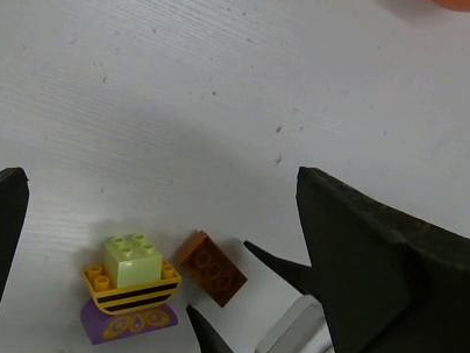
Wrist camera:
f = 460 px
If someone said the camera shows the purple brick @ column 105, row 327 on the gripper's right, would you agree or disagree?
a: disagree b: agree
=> a
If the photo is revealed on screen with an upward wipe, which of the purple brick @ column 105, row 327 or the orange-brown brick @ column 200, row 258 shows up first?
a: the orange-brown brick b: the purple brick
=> b
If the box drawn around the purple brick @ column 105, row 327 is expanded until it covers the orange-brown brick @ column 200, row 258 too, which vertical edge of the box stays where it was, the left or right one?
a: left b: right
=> a
